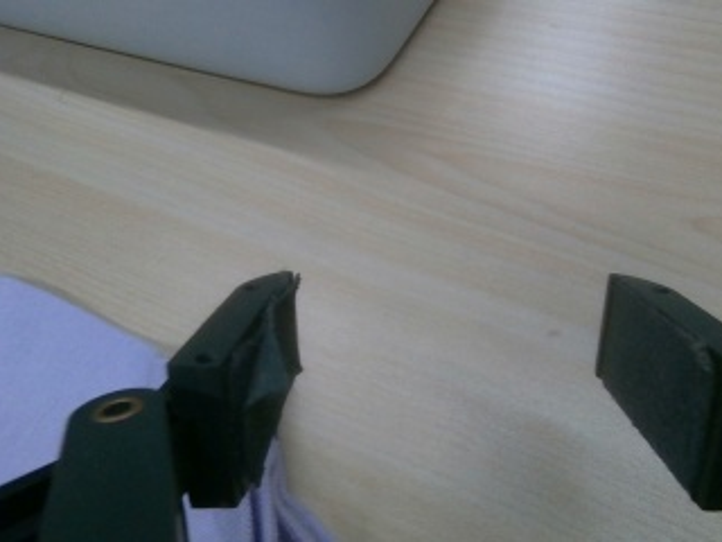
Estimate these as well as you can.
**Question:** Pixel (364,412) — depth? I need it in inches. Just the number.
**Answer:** 5.8

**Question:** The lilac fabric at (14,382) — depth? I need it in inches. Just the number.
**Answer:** 6.7

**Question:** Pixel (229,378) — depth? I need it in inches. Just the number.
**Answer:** 2.7

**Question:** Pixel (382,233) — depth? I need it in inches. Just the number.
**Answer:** 7.0

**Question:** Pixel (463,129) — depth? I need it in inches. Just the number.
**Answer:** 7.7

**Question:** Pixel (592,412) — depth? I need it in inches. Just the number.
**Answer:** 5.3

